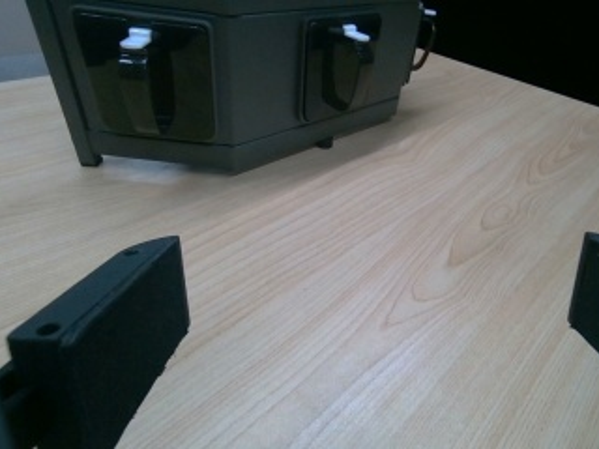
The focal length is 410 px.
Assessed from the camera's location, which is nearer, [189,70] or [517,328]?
[517,328]

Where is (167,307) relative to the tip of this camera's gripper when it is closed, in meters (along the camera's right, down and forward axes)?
(-0.047, 0.010, -0.024)

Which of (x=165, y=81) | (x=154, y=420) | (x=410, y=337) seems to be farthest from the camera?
(x=165, y=81)

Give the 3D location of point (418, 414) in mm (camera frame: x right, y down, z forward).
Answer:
(62, 99, 205)

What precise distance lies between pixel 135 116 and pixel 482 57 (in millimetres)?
951

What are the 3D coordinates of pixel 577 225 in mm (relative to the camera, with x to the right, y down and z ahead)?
(261, 1, 358)

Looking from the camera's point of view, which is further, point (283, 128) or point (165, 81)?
point (283, 128)

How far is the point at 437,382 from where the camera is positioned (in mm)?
221

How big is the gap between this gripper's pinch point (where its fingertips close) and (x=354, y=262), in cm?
19.0

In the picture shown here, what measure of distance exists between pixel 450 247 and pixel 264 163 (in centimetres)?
19.7

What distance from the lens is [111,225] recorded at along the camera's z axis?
32.1cm

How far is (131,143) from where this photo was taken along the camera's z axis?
14.55 inches

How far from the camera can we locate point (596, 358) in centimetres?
23.7

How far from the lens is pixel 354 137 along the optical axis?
1.592 ft

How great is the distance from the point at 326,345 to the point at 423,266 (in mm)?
108

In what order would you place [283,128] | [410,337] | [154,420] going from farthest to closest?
[283,128], [410,337], [154,420]

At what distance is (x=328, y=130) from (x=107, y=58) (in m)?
0.22

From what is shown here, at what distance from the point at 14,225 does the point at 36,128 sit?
179 millimetres

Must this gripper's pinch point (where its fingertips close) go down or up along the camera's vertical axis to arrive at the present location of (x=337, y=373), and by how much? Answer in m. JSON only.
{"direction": "down", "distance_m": 0.075}

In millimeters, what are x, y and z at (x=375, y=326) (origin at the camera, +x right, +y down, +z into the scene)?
(48, 64, 251)

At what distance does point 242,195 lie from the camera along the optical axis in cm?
36.6

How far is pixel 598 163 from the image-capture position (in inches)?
18.62

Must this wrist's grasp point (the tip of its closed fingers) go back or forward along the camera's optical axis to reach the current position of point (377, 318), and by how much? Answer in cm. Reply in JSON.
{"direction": "forward", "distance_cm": 14.5}

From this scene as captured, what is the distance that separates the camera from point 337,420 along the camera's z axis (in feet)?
0.66

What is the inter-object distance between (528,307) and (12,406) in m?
0.29

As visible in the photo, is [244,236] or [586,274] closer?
[586,274]

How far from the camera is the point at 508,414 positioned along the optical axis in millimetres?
206
